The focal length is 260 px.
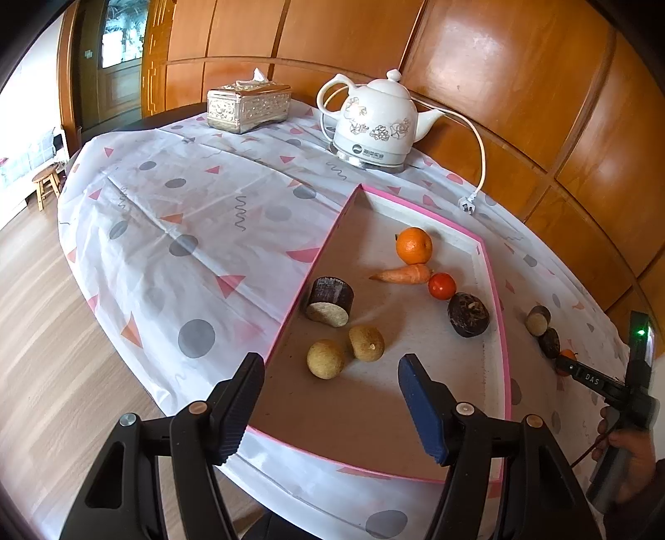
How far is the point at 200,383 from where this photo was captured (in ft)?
0.511

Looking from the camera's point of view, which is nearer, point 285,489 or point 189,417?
point 189,417

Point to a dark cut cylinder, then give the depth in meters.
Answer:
(331, 301), 0.176 meters

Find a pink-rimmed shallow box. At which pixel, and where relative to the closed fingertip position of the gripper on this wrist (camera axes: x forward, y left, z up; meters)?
(495, 316), offset (0.090, -0.168, 0.007)

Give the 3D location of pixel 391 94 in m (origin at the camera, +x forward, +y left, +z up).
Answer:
(0.331, -0.104, 0.332)

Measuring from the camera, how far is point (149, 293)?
18.0 centimetres

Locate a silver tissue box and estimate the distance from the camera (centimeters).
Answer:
[248,106], 39.9 centimeters

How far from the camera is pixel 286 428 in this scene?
143 millimetres

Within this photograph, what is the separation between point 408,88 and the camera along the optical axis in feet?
1.328

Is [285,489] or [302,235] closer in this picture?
[285,489]

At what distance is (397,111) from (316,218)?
25.6 centimetres

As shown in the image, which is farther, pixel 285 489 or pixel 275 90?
pixel 275 90

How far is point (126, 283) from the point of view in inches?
7.23

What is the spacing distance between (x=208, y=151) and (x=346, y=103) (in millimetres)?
257

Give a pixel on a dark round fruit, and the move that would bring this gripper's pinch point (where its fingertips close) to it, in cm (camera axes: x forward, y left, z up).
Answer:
(469, 315), offset (8.1, -12.9, 1.1)

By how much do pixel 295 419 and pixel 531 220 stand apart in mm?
591

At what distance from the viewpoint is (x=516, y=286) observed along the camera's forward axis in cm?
31.6

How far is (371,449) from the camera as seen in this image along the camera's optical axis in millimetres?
145

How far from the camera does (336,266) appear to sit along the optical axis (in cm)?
23.9

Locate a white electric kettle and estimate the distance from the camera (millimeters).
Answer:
[374,125], 356 millimeters

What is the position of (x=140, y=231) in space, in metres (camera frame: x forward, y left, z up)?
(0.215, 0.206, 0.063)

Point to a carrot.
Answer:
(401, 274)

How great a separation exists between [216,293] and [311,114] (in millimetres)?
575
